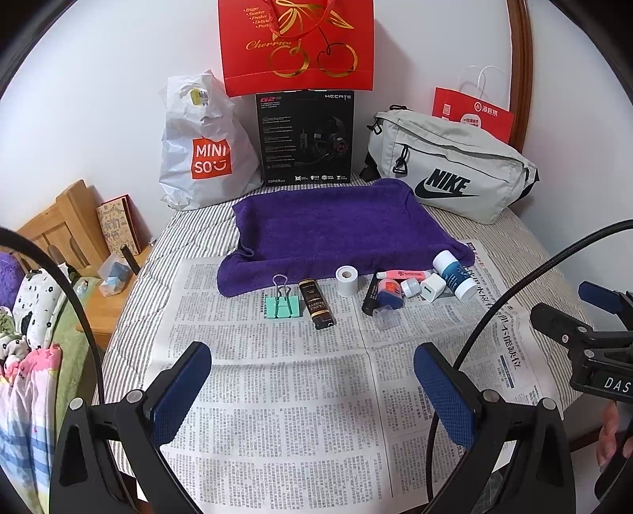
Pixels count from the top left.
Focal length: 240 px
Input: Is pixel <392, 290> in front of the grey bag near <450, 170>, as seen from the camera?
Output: yes
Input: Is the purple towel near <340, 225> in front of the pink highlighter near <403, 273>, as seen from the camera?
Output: no
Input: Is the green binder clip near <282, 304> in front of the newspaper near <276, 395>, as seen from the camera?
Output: no
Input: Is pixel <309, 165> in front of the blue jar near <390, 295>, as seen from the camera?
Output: no
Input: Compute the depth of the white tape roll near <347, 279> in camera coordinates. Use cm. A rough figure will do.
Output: 30 cm
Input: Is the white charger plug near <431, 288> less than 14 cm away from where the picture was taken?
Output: no
